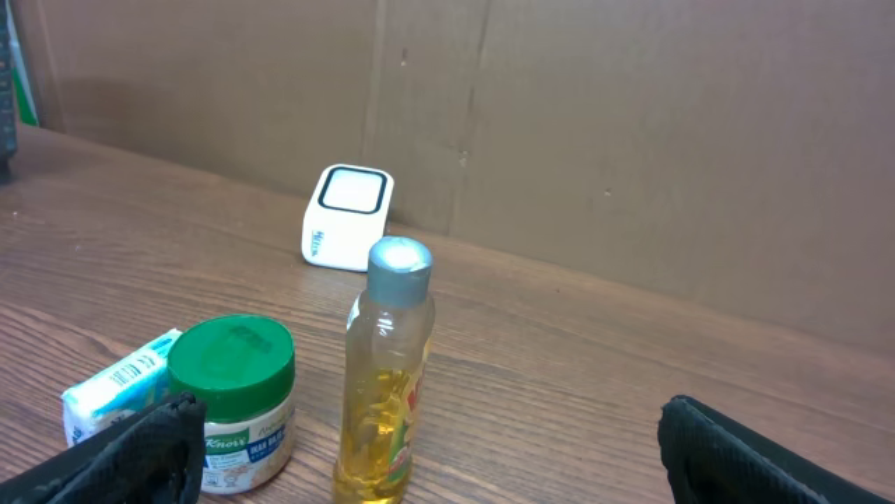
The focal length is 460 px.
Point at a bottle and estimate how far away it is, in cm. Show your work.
Location: (393, 312)
Edge pixels: (346, 366), (422, 377)
Apparent span = sqrt((422 - 346)^2 + (377 - 366)^2) = 77 px
Actual span: about 3.9 cm
Distance = focal length * actual span / apparent span = 460 * 3.9 / 77 = 23.3 cm
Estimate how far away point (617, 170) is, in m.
0.56
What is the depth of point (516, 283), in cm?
56.1
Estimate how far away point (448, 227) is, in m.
0.66
